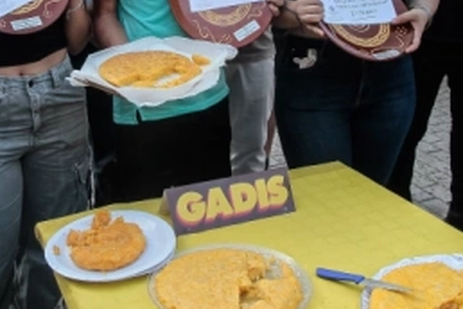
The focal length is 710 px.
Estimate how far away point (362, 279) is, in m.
1.884
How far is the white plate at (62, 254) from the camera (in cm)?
208.0
